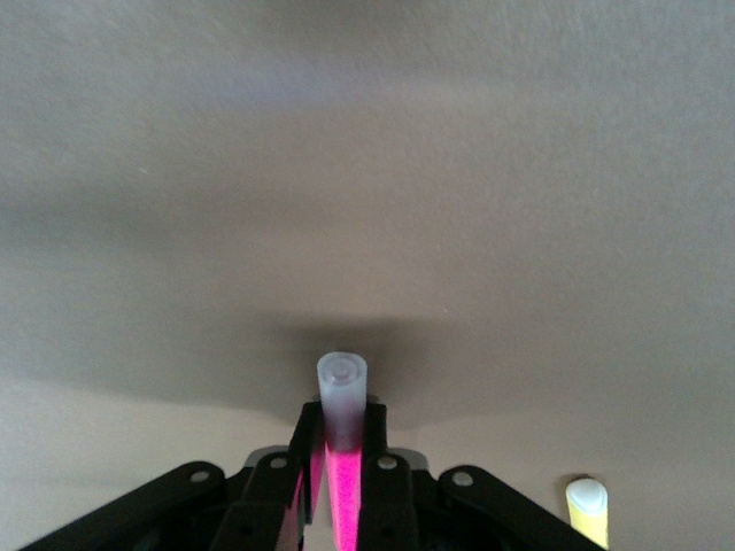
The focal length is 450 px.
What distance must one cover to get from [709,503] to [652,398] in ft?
0.291

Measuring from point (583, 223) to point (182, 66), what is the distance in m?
0.100

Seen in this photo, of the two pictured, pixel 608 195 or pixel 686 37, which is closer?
pixel 686 37

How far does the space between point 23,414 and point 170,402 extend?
6.1cm

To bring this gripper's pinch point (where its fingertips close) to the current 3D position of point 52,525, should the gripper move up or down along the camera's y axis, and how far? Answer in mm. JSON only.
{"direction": "down", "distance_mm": 63}

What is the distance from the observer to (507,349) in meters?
0.140

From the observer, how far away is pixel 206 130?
0.100 metres

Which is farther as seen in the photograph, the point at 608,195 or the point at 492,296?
the point at 492,296

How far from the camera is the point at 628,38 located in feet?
0.283

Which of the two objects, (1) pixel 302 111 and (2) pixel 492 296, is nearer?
(1) pixel 302 111

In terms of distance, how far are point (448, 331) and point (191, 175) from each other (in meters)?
0.084

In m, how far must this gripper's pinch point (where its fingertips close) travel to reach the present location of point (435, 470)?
0.046

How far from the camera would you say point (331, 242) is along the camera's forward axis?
118mm

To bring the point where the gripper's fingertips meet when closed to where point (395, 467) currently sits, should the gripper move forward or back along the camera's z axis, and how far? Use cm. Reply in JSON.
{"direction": "back", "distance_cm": 4.7}

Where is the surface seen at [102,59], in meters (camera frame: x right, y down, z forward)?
(-0.055, -0.046, 0.091)

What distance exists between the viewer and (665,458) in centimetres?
17.6

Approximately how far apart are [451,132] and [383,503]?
0.271ft

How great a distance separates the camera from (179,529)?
4.01 inches

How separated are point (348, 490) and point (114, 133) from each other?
5.44 inches

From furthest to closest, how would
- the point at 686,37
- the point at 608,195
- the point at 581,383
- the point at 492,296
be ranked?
the point at 581,383 → the point at 492,296 → the point at 608,195 → the point at 686,37

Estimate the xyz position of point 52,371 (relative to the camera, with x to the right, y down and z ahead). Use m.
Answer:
(-0.110, 0.032, 0.153)

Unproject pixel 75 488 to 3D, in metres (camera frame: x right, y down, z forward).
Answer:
(-0.136, 0.096, 0.203)

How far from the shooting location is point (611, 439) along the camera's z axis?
0.553 ft

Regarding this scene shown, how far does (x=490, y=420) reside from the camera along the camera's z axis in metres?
0.164

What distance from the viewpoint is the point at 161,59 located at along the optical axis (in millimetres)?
91

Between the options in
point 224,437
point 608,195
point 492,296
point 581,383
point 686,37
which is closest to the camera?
point 686,37

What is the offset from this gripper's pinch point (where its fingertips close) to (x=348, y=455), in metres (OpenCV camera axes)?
(0.003, -0.002, -0.012)
